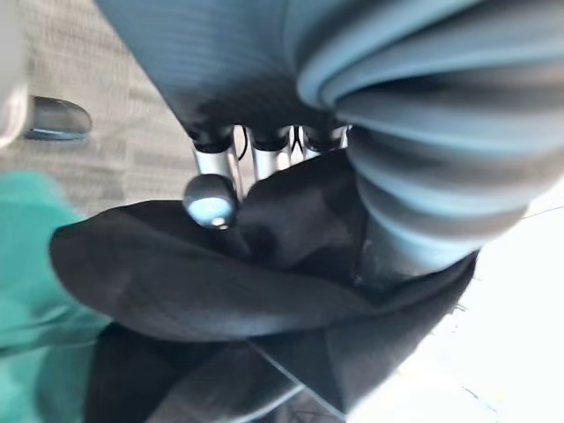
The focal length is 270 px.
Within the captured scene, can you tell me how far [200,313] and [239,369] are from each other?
0.104ft

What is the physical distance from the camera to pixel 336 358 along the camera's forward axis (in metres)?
0.078

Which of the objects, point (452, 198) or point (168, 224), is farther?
point (168, 224)

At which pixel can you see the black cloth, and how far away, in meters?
(220, 282), 0.087 meters

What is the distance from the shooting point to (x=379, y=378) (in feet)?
0.247

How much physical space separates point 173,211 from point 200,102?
5.1 cm

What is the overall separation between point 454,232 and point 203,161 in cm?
8.3

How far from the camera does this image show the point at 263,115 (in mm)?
79

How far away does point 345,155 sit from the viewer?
3.43 inches

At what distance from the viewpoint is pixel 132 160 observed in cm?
65.7

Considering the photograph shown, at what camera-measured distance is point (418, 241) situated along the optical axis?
6.3 cm

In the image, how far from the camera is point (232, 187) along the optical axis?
0.101 meters

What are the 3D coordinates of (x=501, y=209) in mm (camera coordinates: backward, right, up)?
(-53, 42, 2)

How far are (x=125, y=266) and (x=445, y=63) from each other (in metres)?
0.103

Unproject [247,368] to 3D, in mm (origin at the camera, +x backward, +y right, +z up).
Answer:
(-99, -16, -55)

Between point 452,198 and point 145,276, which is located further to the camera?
point 145,276

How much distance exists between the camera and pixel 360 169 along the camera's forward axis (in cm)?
6.2

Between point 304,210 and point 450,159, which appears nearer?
point 450,159
